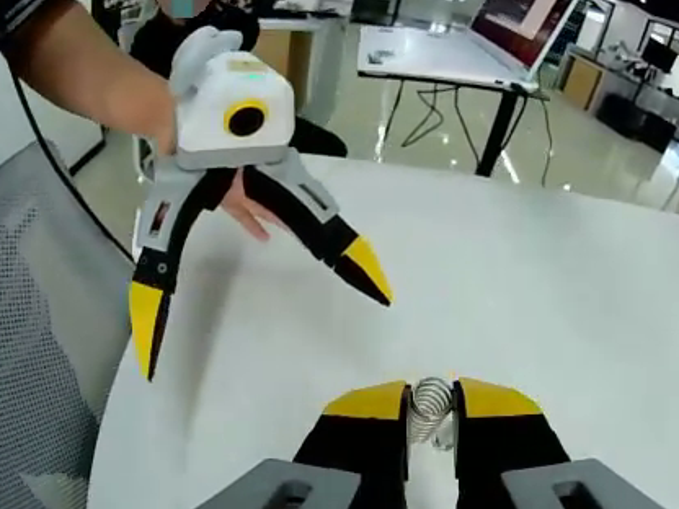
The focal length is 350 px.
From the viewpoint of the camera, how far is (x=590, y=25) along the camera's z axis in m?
3.310

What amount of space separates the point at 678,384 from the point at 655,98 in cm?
504.0

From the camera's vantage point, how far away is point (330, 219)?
234mm

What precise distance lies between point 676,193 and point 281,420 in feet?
13.370

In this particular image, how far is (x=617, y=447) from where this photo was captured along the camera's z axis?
0.184 metres

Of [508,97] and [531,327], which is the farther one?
[508,97]

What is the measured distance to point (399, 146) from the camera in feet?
6.833

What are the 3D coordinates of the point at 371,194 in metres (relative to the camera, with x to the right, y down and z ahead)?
(0.039, -0.074, 0.426)

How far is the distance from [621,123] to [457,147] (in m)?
3.202

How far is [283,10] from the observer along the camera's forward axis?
5.408 feet

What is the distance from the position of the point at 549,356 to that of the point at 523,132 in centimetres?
303.9

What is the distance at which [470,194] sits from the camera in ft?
1.454

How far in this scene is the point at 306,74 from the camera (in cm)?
185.4

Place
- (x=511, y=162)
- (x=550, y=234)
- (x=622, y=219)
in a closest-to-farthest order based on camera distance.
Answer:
(x=550, y=234), (x=622, y=219), (x=511, y=162)

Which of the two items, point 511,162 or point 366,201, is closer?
point 366,201

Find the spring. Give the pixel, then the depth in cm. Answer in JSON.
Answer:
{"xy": [434, 407], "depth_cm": 11.3}

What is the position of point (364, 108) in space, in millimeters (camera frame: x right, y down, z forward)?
(160, -1113, 2480)

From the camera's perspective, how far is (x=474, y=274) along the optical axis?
33.4 cm
